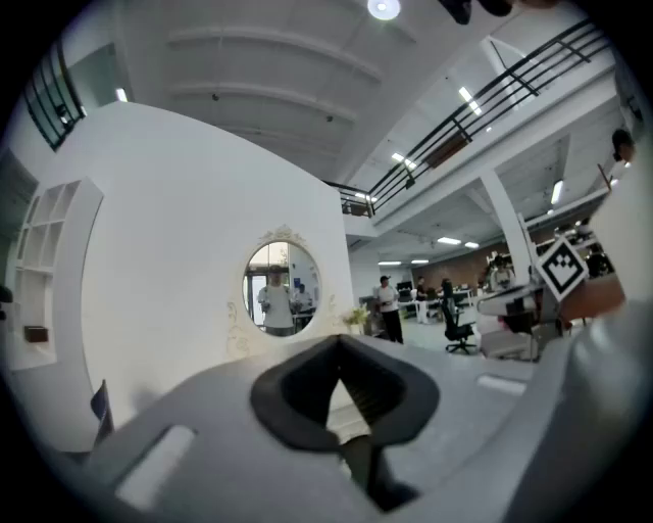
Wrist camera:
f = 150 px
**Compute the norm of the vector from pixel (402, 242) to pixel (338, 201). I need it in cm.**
about 378.8 cm

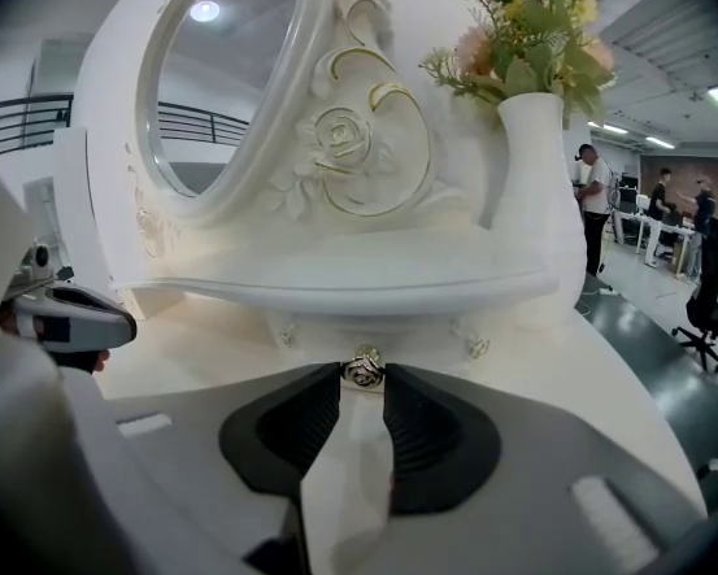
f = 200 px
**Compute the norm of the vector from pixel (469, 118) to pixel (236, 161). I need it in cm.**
about 26.9 cm

